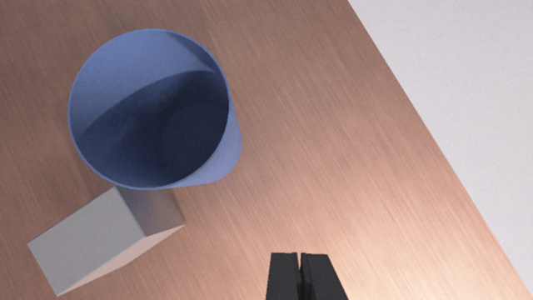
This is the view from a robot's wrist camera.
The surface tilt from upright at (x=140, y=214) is 0°.
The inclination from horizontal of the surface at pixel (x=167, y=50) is 87°.
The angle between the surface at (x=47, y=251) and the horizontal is 0°.
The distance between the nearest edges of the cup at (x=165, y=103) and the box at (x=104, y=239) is 0.9 cm.
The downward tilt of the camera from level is 83°.
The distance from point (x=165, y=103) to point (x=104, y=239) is 11.8 cm.
